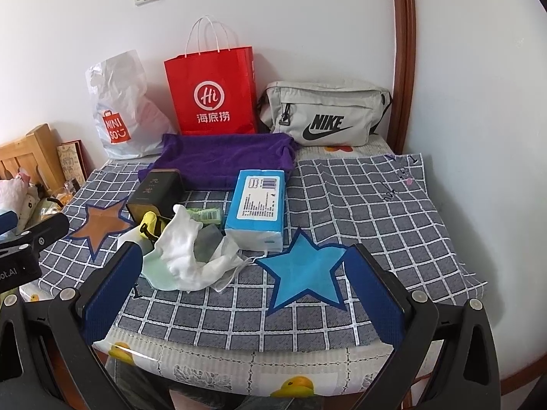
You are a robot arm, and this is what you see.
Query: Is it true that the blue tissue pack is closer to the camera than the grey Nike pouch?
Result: yes
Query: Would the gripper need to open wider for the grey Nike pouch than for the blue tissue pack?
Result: yes
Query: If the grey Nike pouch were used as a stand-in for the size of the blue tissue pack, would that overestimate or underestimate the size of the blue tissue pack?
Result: overestimate
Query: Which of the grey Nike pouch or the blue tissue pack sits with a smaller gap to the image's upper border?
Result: the grey Nike pouch
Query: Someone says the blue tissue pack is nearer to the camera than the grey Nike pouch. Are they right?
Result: yes
